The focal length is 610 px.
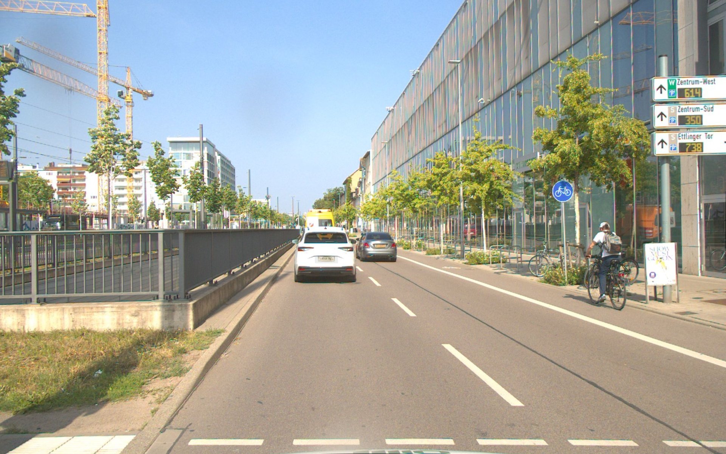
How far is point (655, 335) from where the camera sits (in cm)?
1006

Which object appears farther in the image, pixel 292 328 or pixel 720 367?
pixel 292 328

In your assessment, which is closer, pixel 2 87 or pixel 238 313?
pixel 238 313

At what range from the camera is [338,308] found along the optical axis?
12953mm

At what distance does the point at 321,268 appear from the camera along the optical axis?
16947 millimetres

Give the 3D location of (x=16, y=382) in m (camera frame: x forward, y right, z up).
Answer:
(6.23, -3.60, -1.55)

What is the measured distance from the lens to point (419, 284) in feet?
61.6

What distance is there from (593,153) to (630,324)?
26.4 ft

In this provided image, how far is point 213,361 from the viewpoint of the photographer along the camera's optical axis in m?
7.10

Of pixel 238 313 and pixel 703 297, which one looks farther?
pixel 703 297

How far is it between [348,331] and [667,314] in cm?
667

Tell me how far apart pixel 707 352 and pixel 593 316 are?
3611 mm

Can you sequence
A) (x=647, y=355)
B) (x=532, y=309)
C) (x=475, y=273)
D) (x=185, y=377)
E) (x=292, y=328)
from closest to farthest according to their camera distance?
(x=185, y=377) → (x=647, y=355) → (x=292, y=328) → (x=532, y=309) → (x=475, y=273)

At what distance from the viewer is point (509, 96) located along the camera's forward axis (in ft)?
117

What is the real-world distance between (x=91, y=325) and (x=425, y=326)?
532 centimetres

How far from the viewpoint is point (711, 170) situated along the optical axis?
17.7 meters

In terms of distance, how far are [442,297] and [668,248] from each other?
14.9m

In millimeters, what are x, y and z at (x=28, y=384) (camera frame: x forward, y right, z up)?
(6250, -3488, -1573)

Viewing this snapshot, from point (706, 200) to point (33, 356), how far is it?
1767cm

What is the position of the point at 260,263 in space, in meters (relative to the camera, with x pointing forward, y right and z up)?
(20.73, -3.67, -1.29)

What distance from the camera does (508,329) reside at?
10359 mm

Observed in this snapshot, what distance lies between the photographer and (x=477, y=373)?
23.1 feet

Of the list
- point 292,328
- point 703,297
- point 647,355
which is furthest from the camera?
point 703,297
